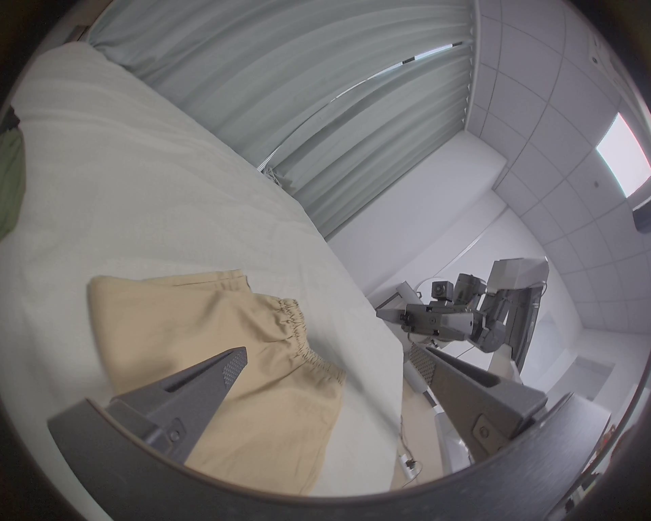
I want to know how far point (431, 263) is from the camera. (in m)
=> 2.34 m
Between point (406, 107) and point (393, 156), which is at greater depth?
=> Point (393, 156)
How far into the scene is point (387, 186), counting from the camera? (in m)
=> 2.06 m
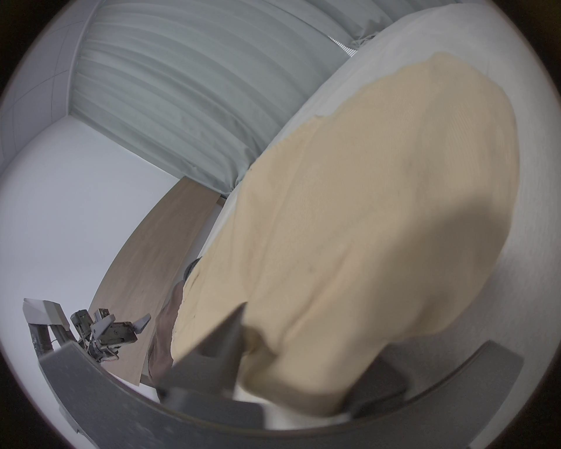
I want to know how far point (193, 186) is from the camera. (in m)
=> 1.21 m
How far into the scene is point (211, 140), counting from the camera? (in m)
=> 1.00 m
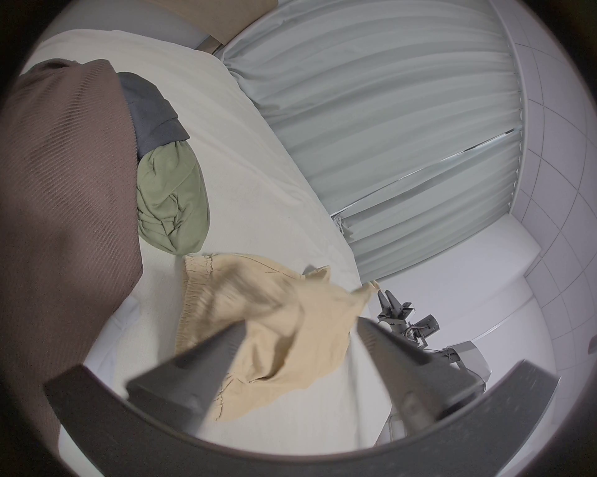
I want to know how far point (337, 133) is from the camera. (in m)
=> 0.92 m
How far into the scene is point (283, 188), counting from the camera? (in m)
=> 0.55 m
